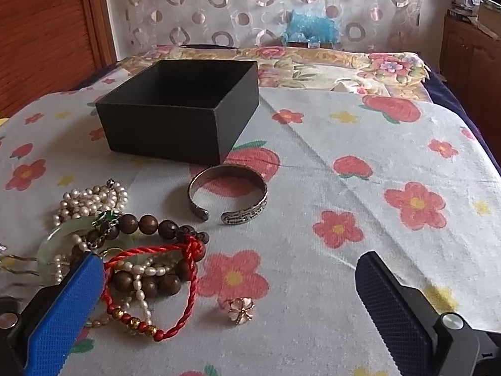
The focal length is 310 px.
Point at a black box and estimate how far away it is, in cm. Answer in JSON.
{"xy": [182, 110], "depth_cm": 24.5}
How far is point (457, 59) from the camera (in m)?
1.50
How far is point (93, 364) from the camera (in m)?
0.14
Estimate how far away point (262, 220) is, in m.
0.22
